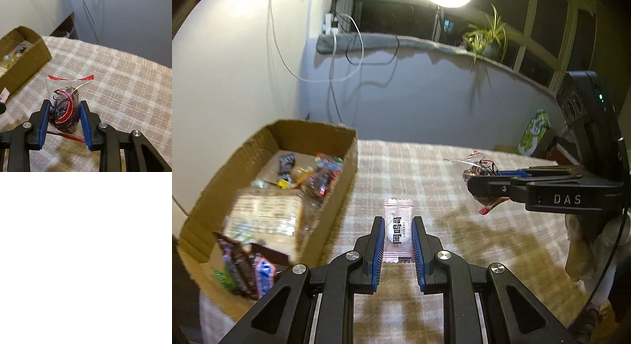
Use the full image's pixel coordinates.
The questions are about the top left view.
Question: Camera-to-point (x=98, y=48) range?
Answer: 25.7 cm

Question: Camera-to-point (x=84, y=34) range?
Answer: 78.0 cm

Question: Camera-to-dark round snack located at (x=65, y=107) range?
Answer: 10.1 cm

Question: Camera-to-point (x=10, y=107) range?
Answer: 21.3 cm

